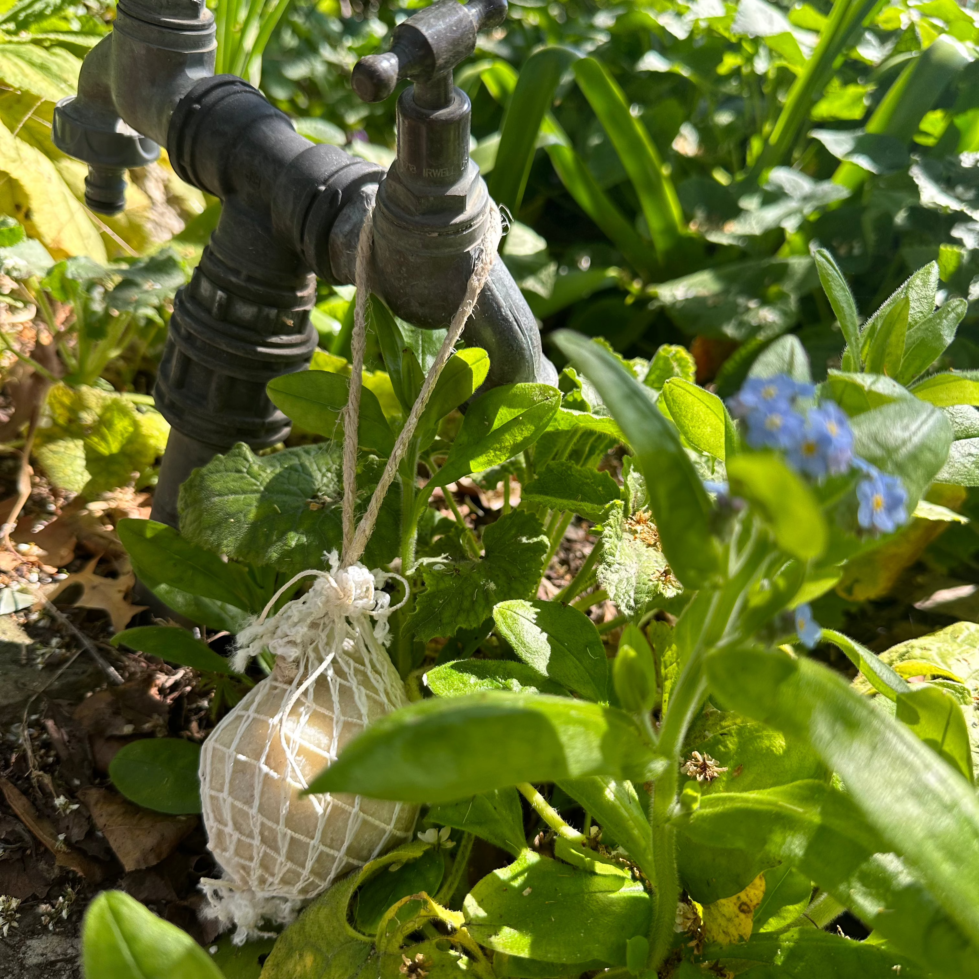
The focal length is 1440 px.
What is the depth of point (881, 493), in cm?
28.7
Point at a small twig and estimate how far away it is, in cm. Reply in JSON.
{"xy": [85, 643], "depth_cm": 50.1}
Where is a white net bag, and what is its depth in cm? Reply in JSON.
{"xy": [317, 694], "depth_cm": 40.7}
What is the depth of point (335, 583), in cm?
39.7
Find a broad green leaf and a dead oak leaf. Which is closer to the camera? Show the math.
Broad green leaf: pixel (461, 740), depth ≈ 28.6 cm
Dead oak leaf: pixel (100, 594), depth ≈ 51.5 cm
Depths: 28.6 < 51.5
Closer: broad green leaf
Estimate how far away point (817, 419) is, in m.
0.284
